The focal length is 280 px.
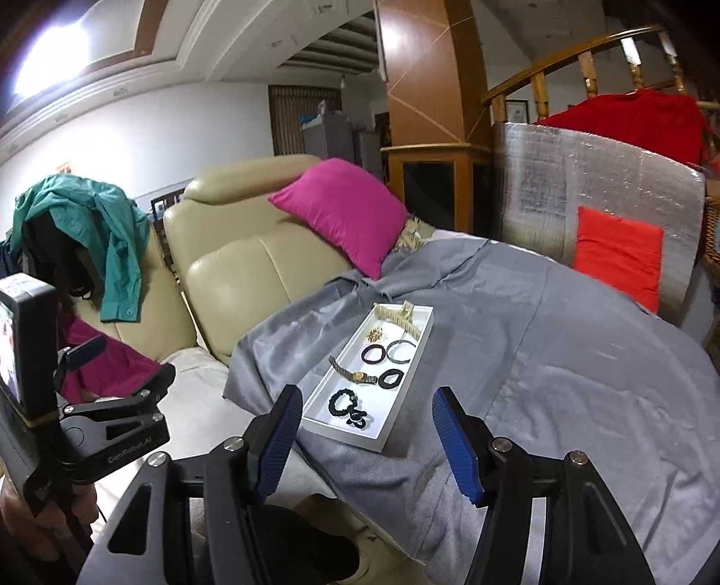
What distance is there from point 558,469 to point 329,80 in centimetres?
574.6

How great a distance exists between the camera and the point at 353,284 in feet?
2.632

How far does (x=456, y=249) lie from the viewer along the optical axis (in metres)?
0.856

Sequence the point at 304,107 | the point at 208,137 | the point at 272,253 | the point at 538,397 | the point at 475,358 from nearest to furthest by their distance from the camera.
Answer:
the point at 538,397, the point at 475,358, the point at 272,253, the point at 208,137, the point at 304,107

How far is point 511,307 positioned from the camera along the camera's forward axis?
0.667 metres

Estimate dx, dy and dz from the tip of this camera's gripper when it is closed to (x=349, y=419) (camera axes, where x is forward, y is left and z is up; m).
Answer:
(0.293, 0.025, -0.128)

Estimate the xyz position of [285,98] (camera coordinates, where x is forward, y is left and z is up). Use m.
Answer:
(3.468, 1.357, 3.703)

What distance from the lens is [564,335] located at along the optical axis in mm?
534

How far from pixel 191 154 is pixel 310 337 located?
13.170 ft

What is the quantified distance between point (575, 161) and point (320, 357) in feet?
3.882

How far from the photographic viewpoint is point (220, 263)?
2.221 ft

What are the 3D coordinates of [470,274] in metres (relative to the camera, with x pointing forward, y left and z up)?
(0.805, -0.325, 0.130)

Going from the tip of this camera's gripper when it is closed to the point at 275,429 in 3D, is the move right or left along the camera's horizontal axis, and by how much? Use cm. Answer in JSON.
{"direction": "left", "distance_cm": 3.6}

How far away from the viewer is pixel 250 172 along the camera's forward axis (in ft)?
2.438

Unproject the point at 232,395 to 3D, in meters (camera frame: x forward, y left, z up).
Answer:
(0.510, 0.274, -0.163)

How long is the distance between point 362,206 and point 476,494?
2.701 ft

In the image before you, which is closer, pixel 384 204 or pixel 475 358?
pixel 475 358

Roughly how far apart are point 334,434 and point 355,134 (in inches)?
202.34

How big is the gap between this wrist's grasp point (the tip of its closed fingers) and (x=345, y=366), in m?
0.405

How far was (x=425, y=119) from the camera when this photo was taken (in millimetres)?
941

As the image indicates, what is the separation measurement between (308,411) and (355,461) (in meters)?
0.110

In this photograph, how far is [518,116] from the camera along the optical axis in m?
2.890

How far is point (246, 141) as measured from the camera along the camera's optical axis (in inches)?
133.23

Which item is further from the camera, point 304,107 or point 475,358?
point 304,107

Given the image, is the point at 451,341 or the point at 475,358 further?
the point at 451,341

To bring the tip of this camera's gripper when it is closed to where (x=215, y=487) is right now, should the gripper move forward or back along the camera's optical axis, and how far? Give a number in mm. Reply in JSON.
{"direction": "back", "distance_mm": 65}

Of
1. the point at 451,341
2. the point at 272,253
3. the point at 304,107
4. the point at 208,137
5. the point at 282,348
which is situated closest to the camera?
the point at 451,341
